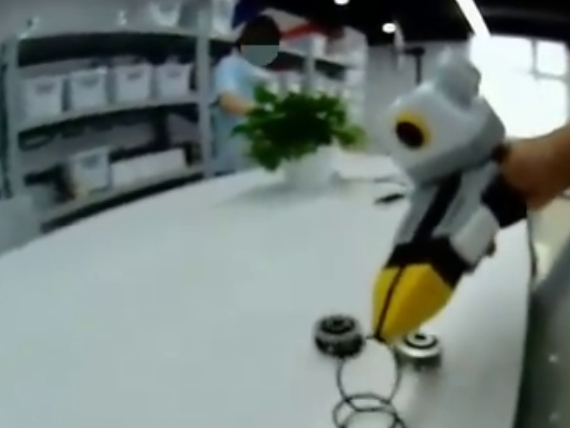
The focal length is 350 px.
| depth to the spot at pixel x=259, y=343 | 31 cm. |
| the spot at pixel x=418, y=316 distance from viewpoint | 18 cm. |
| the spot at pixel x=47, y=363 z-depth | 29 cm. |
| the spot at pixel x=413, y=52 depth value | 212 cm. |
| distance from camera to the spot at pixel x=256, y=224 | 72 cm. |
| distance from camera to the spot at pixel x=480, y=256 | 18 cm. |
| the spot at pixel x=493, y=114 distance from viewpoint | 21 cm. |
